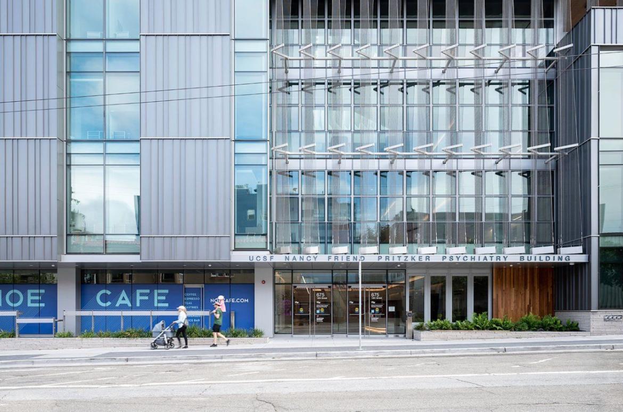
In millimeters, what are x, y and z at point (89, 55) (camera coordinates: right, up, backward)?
(-8944, 6073, -27375)

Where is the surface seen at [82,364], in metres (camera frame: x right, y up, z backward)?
(-6.74, -4.66, -20.02)

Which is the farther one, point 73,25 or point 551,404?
point 73,25

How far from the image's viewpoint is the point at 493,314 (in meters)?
29.0

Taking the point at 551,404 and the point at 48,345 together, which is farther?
the point at 48,345

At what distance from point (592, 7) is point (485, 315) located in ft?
41.3

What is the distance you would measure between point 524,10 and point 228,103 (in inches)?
532

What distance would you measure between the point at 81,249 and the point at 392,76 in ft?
47.9

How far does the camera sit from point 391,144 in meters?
28.8

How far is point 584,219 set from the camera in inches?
1037

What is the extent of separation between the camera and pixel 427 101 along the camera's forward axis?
29000 mm

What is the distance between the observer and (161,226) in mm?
26422

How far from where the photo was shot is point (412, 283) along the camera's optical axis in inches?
1176

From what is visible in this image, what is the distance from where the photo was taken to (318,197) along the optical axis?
28.9 metres

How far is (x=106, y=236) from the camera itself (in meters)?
27.0

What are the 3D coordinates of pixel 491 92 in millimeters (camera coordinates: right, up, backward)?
(7719, 4869, -29141)

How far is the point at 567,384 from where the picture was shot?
526 inches

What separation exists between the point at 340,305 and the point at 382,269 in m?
2.41

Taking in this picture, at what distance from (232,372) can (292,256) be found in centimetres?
988

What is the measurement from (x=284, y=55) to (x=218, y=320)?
11343 millimetres

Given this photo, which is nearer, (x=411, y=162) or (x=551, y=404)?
(x=551, y=404)
